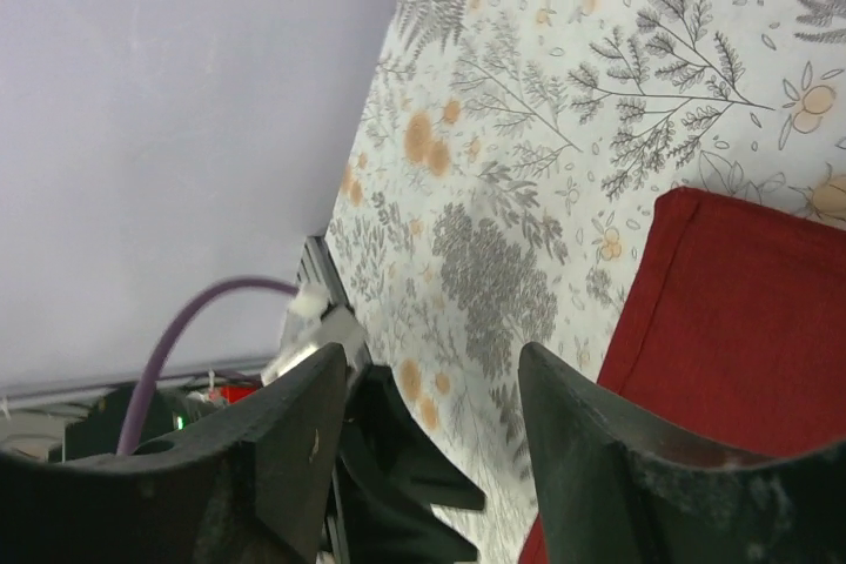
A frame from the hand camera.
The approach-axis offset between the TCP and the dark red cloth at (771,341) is three centimetres.
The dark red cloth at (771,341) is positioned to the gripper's right.
